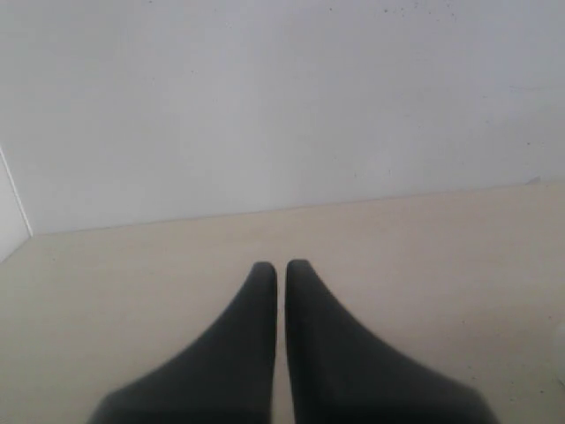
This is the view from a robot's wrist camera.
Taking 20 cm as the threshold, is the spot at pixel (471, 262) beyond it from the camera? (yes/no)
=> yes
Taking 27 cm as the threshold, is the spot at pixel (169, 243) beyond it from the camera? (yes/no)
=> yes
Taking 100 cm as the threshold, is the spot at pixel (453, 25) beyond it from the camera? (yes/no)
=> no
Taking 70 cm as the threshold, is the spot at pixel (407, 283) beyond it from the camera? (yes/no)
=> no
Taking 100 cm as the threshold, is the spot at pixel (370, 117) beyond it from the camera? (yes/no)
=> no
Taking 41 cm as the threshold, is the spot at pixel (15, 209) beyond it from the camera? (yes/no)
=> yes
